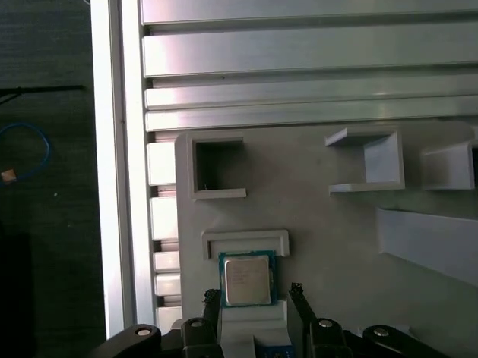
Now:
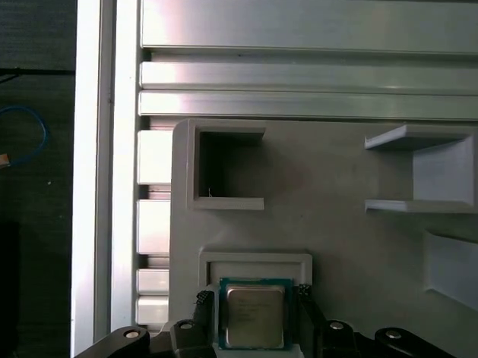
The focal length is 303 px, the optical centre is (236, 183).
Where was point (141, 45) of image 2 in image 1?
[145, 76]
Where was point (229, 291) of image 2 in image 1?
[226, 262]
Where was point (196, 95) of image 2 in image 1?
[191, 112]
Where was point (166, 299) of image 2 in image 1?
[178, 274]
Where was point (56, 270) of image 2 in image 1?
[68, 277]
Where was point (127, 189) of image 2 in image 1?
[141, 191]
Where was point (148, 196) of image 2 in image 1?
[158, 195]
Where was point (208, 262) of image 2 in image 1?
[209, 241]
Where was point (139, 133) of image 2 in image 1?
[148, 145]
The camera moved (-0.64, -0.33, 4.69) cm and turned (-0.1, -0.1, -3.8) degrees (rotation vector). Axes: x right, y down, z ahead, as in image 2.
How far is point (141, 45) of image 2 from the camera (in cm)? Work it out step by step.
Same point in image 1: (145, 76)
Lens distortion: small
With the camera's turn undone = (145, 76) rotated by (0.1, 0.1, 3.8) degrees = (153, 70)
Disparity in y = 70 - 45 = 25 px
Pixels from centre = 70 - 183 = -113 px
Depth = (focal length * move down - pixels from centre * move ahead) / disparity = (303 * (-0.33) - (-113) * 4.69) / 25 = (-99.99 - (-529.97)) / 25 = 429.98 / 25 = 17.2 cm
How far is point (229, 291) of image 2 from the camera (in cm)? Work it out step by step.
Same point in image 1: (226, 262)
Lens distortion: small
With the camera's turn undone = (226, 262) rotated by (0.1, 0.1, 3.8) degrees = (221, 261)
Disparity in y = 261 - 291 = -30 px
Pixels from centre = 261 - 183 = 78 px
Depth = (focal length * move down - pixels from centre * move ahead) / disparity = (303 * (-0.33) - 78 * 4.69) / (-30) = (-99.99 - 365.82) / (-30) = -465.81 / (-30) = 15.5 cm
